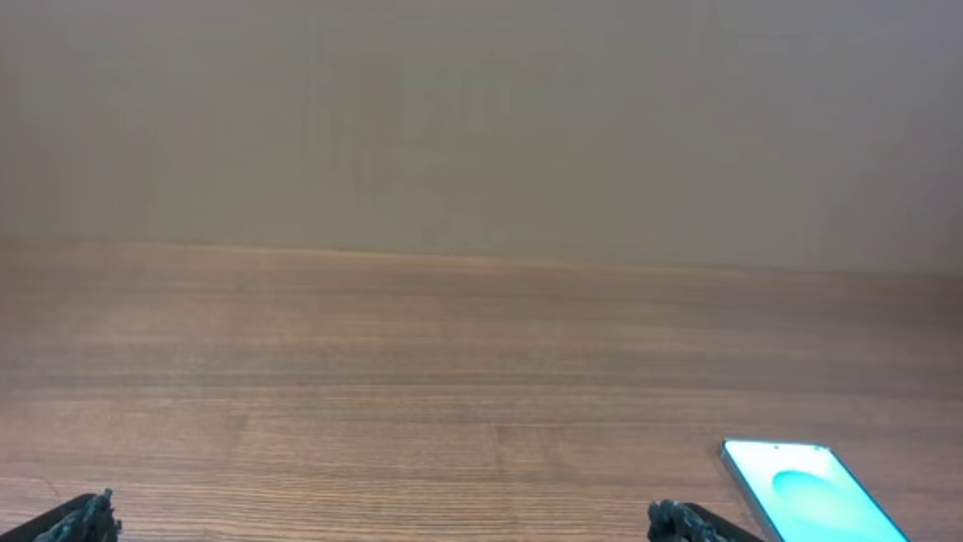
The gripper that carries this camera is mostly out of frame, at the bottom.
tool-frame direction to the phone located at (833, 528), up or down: down
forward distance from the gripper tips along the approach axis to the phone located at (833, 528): 0.16 m
